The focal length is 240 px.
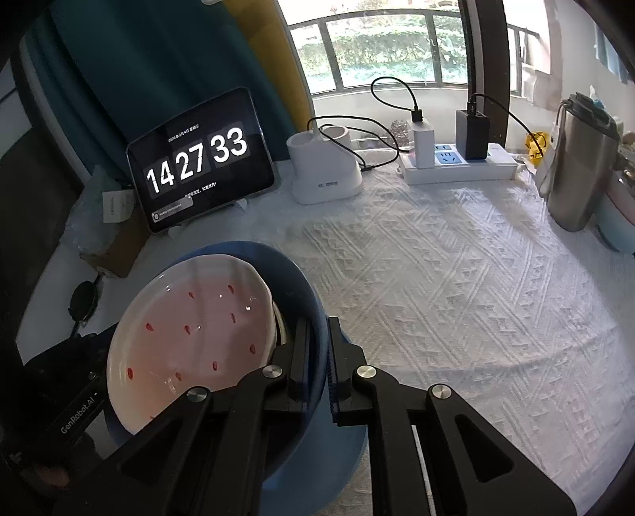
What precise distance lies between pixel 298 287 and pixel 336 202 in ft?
0.670

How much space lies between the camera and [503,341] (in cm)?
15.3

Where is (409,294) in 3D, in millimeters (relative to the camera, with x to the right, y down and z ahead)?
(88, 32, 210)

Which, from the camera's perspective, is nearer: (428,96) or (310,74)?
(428,96)

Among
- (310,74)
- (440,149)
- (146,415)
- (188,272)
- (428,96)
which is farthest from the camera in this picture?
(310,74)

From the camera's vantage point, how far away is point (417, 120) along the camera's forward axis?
0.259 metres

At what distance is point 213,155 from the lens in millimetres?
329

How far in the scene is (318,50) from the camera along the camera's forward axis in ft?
4.054

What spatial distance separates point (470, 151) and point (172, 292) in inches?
14.67

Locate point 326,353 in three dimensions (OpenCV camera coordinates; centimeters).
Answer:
(0.5, 4.0, 10.0)

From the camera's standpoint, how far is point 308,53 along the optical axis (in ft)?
4.132

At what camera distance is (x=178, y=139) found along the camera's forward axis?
31.4 cm

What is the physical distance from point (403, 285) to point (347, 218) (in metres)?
0.113

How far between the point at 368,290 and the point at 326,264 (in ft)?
0.179

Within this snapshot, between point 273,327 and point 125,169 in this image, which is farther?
point 125,169

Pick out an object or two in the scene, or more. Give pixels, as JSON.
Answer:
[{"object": "blue plate", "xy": [341, 472]}]

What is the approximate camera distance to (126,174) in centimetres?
41.5

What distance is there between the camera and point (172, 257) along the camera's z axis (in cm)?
33.2
